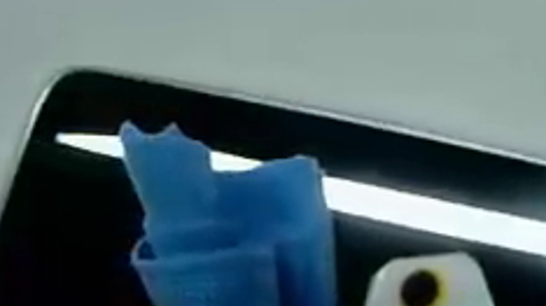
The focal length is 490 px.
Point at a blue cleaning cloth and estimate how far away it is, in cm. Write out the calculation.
Pixel: (234, 255)
Opposite edges: (133, 262), (331, 272)
Apparent size = sqrt((331 - 133)**2 + (272 - 262)**2) = 198 px
Physical size ~ 4.3 cm
Distance = focal length * physical size / apparent size = 490 * 4.3 / 198 = 10.6 cm
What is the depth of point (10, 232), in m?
0.18
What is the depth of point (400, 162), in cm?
13.3
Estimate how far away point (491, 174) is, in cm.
12.2
